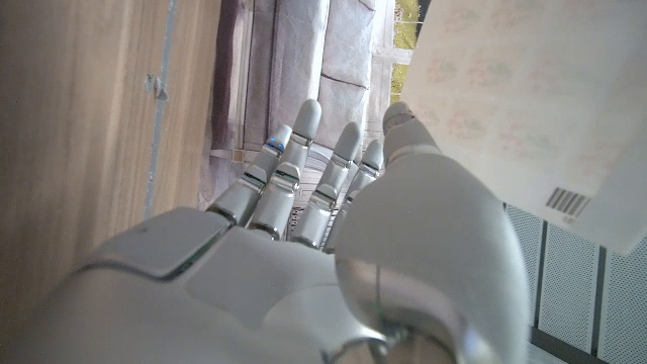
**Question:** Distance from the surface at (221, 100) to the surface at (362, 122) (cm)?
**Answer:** 33.4 centimetres

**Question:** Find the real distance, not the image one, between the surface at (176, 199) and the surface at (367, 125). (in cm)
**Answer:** 45.7 centimetres

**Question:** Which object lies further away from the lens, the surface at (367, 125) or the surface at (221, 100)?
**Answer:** The surface at (367, 125)

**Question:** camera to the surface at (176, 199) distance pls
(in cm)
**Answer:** 29.4 centimetres

